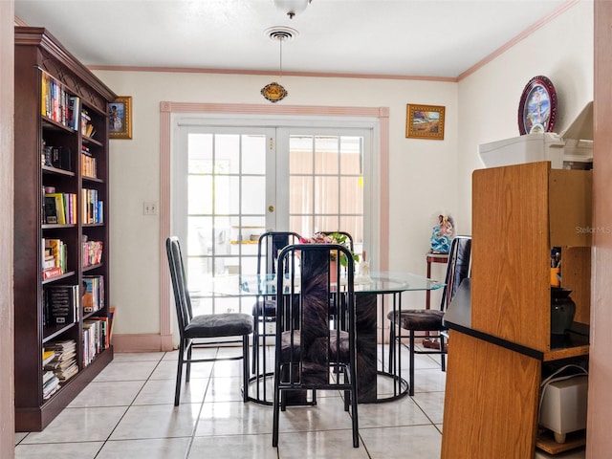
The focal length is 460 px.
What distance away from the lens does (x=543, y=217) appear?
1227 mm

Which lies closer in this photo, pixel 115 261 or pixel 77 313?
pixel 77 313

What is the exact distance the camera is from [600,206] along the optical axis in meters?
1.20

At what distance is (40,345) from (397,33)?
9.91 feet

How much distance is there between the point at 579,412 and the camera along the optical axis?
1.30 m

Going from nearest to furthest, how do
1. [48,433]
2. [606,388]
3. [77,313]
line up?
1. [606,388]
2. [48,433]
3. [77,313]

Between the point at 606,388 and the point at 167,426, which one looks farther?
the point at 167,426

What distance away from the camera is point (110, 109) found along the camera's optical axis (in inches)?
153

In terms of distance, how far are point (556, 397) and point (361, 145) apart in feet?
10.7

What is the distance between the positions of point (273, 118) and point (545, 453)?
3.41 m

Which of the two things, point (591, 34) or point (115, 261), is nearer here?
point (591, 34)

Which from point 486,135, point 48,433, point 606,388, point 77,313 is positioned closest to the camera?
point 606,388

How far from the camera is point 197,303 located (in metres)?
4.27

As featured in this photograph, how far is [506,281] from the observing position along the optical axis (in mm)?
1350

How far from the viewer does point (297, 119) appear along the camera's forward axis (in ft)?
13.6

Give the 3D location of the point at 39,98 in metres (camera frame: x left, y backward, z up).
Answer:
(1.46, -2.50, 0.71)

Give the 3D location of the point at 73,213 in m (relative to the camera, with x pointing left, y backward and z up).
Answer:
(1.56, -3.05, 0.11)

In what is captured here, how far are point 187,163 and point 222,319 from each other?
5.74 feet

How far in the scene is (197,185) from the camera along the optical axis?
13.5 feet

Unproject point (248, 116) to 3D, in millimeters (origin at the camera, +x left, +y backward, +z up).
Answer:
(516, -4066, 1011)

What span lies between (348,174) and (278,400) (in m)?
2.47

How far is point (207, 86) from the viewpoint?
3998 millimetres

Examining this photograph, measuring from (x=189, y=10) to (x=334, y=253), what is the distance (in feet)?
5.85
